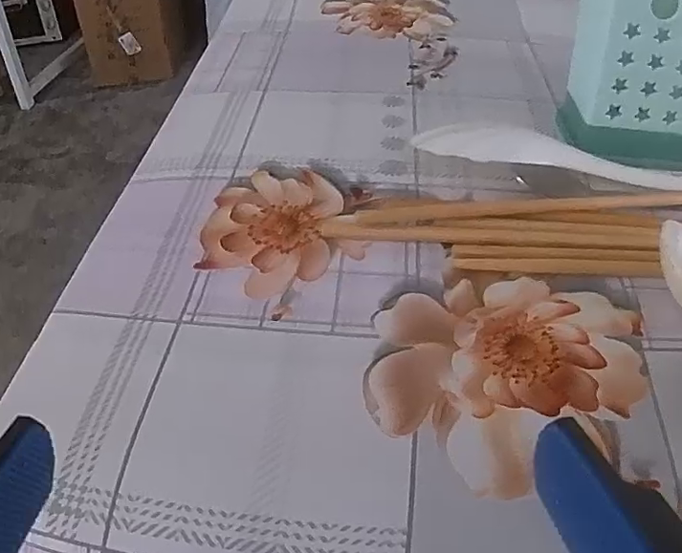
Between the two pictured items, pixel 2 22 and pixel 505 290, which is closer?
pixel 505 290

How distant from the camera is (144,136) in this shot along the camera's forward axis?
122.0 cm

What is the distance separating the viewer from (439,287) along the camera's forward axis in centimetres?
24.9

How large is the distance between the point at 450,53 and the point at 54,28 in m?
1.707

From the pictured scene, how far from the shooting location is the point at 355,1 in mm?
479

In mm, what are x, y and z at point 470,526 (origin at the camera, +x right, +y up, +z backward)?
(42, -79, -172)

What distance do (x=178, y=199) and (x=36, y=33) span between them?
5.954 ft

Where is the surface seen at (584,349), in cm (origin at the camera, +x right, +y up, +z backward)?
(9.9, -3.0, -22.4)

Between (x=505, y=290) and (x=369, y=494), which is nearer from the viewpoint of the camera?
(x=369, y=494)

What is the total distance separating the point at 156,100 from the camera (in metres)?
1.335

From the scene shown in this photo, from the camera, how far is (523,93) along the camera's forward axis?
370 mm

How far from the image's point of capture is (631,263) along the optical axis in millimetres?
255

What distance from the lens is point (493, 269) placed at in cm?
25.5

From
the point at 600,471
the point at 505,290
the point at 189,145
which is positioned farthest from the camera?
the point at 189,145

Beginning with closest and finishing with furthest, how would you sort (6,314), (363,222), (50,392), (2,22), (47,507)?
(47,507) → (50,392) → (363,222) → (6,314) → (2,22)

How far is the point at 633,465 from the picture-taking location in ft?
0.606

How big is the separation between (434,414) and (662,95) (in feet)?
0.746

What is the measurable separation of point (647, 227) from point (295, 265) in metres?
0.179

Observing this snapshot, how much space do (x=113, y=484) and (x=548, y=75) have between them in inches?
14.80

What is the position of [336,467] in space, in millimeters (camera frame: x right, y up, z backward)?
(-1, -63, -188)

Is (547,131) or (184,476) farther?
(547,131)

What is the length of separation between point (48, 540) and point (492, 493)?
0.488 feet

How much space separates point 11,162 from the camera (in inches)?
46.59
